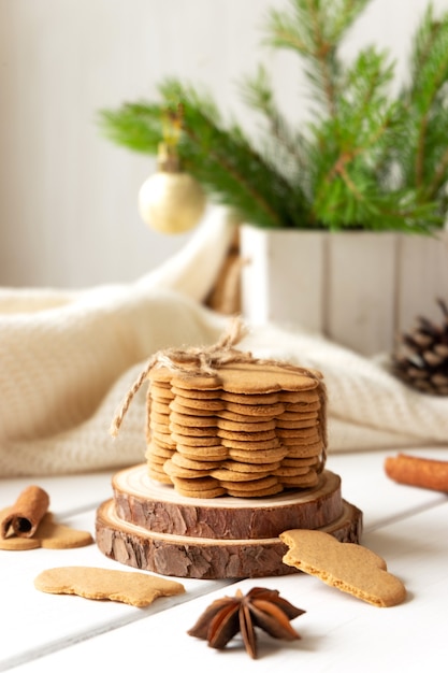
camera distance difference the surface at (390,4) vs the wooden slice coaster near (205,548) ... 508mm.
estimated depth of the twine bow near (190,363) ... 476mm.
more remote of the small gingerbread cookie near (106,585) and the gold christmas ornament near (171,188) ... The gold christmas ornament.
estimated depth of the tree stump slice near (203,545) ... 445mm.
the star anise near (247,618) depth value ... 396mm.
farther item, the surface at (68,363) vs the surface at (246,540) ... The surface at (68,363).
